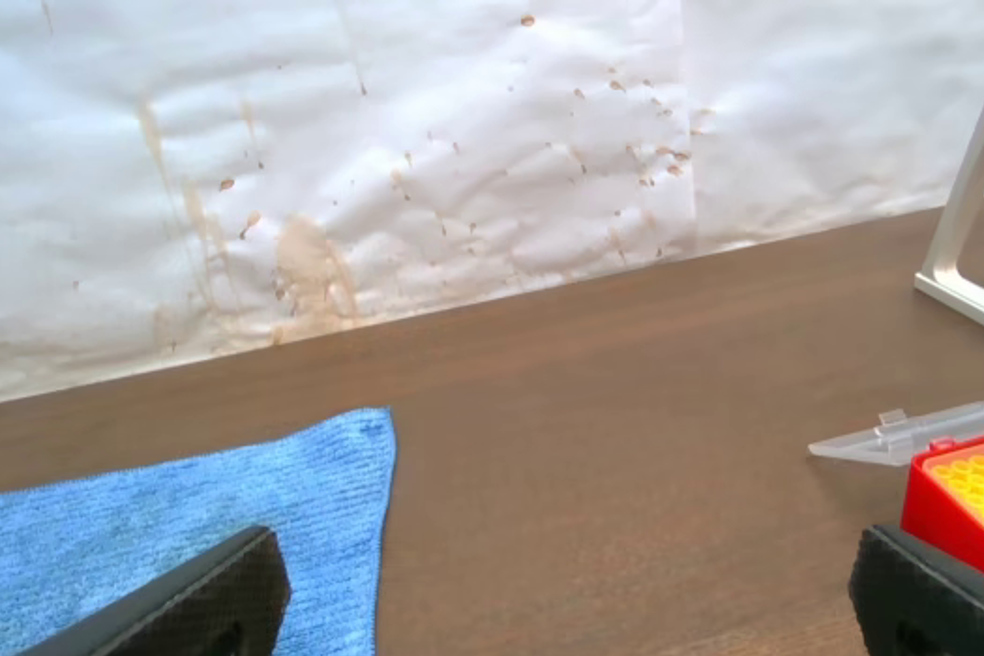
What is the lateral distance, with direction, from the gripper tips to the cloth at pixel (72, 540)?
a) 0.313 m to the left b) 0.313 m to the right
a
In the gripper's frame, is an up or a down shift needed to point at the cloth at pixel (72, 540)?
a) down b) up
a
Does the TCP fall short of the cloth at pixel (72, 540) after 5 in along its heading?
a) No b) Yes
b
